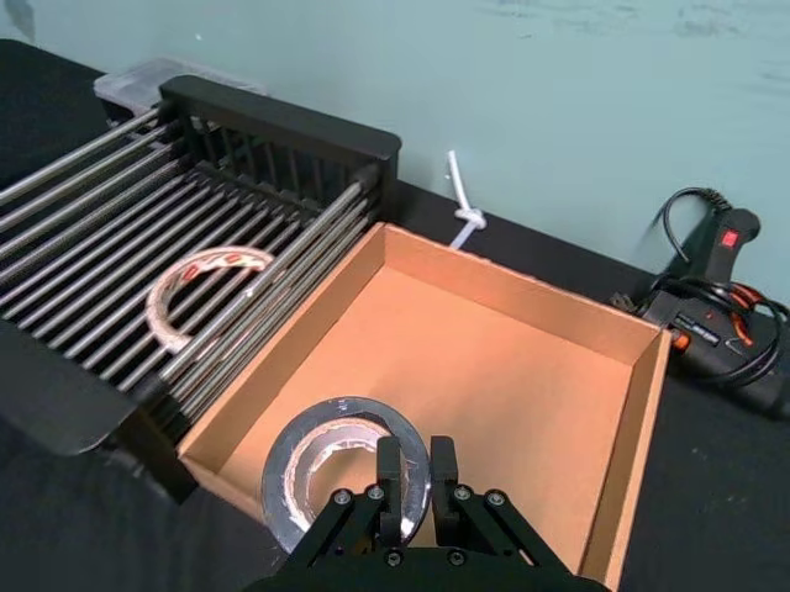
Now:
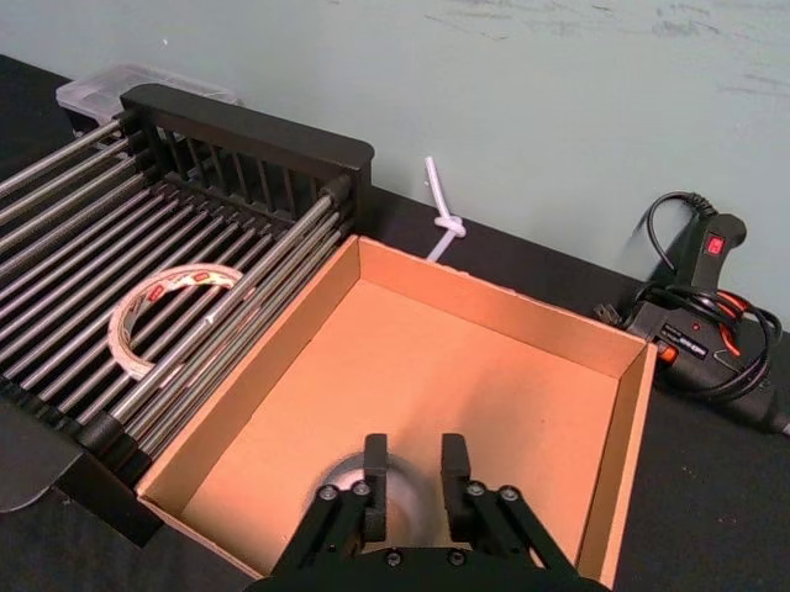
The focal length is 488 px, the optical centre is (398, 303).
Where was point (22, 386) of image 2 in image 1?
[66, 355]
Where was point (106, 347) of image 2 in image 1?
[144, 321]
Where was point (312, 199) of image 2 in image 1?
[341, 187]
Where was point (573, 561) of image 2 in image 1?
[586, 532]
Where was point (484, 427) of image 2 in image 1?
[502, 406]
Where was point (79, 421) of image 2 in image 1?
[120, 388]
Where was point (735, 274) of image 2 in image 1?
[748, 268]
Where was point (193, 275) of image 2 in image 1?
[225, 257]
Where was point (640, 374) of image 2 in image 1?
[653, 360]
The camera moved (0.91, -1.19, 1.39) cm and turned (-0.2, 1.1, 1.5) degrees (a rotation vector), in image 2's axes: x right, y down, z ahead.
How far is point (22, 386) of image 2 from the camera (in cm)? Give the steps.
Match in image 1: (66, 355)
Lens distortion: small
With the camera's turn undone = (66, 355) rotated by (0.2, -1.1, -1.5) degrees = (54, 363)
Parallax in x = 54 - 22 = 32 px
Pixels from centre = 54 - 398 = -344 px
Depth = (focal length · move right - pixels from centre · move ahead) / parallax = (488 · 0.91 - (-344) · 1.39) / 32 = (444.08 - (-478.16)) / 32 = 922.24 / 32 = 28.8 cm
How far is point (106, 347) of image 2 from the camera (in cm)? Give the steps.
Match in image 1: (144, 321)
Lens distortion: small
With the camera's turn undone = (144, 321) rotated by (0.2, -1.1, -1.5) degrees = (133, 326)
Parallax in x = 133 - 106 = 27 px
Pixels from centre = 133 - 398 = -265 px
Depth = (focal length · move right - pixels from centre · move ahead) / parallax = (488 · 0.91 - (-265) · 1.39) / 27 = (444.08 - (-368.35)) / 27 = 812.43 / 27 = 30.1 cm
